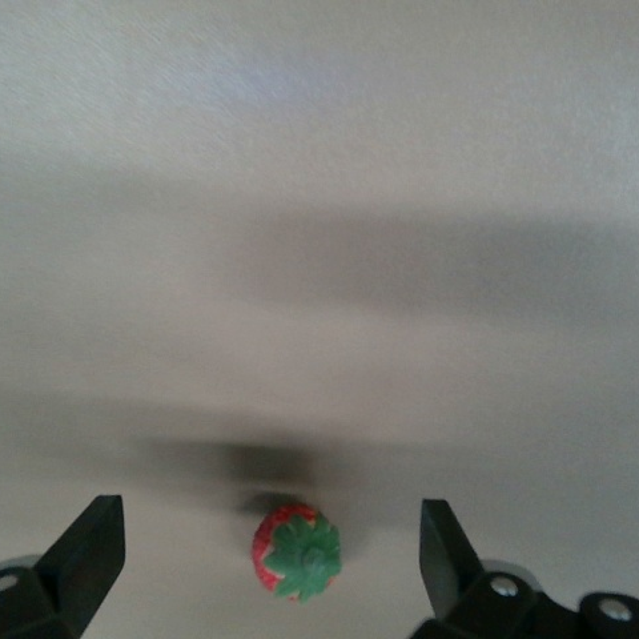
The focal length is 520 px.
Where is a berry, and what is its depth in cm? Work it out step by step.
Location: (296, 550)
Opposite edges: (263, 520), (328, 585)
Span in pixels = √((328 − 263)² + (585 − 520)²) = 92 px
True span ≈ 3.1 cm
Distance from the camera = focal length × true span ÷ span in pixels = 520 × 3.1 ÷ 92 = 17.5 cm
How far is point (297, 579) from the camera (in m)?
0.173
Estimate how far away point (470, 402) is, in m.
0.185
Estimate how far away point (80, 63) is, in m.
0.155
